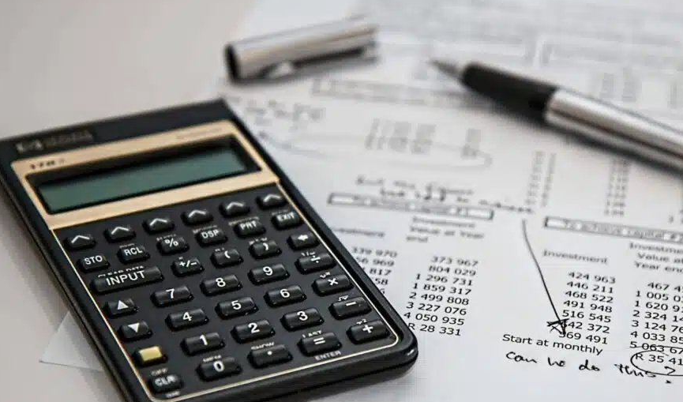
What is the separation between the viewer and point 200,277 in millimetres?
435

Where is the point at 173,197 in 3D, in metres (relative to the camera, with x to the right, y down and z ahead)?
(-0.08, 0.00, 0.48)

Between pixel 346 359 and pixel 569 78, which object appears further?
pixel 569 78

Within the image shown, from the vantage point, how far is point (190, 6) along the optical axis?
71 cm

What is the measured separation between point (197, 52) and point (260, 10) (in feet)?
0.21

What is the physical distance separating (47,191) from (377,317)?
0.57ft

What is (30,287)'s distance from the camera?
1.52 feet

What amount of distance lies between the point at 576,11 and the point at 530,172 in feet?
0.66

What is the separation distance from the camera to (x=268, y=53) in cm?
62

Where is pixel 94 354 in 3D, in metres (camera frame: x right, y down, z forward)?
(-0.10, 0.06, 0.42)

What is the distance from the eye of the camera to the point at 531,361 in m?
0.42

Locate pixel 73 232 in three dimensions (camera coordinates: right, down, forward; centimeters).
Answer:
(-12, 1, 45)

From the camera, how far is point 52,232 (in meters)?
0.45

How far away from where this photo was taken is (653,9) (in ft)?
2.30

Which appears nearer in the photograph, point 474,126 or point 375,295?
point 375,295

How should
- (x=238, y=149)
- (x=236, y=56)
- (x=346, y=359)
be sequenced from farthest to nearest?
(x=236, y=56) > (x=238, y=149) > (x=346, y=359)

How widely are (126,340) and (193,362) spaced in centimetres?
3

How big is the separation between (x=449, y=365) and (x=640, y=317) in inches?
3.5

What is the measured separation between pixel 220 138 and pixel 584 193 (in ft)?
0.62

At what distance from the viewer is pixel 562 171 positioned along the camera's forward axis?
54cm

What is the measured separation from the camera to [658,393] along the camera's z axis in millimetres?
403

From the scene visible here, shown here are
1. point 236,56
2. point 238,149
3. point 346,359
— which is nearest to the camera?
point 346,359

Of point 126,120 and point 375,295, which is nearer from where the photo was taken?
point 375,295
